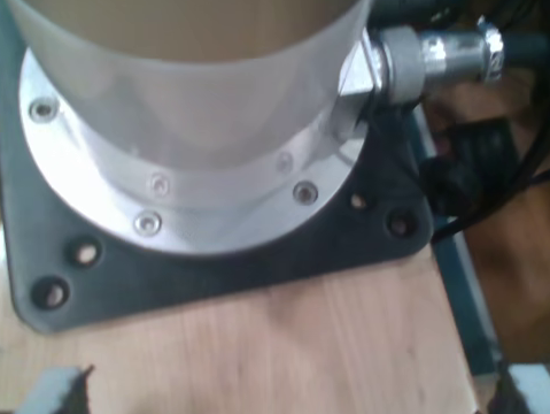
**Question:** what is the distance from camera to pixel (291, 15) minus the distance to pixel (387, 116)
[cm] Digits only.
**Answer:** -12.3

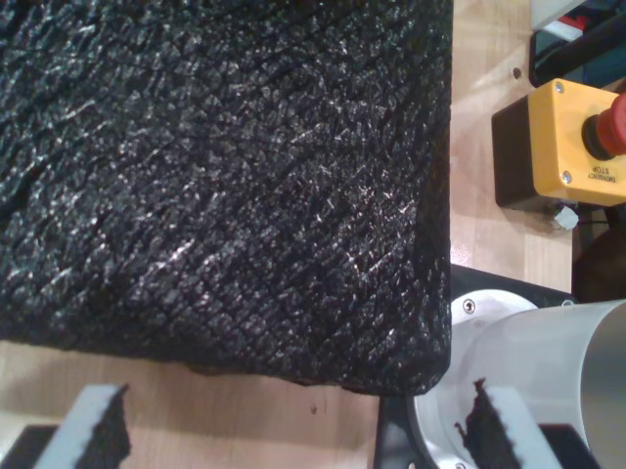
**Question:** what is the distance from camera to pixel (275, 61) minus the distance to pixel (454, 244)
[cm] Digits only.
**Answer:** -12.3

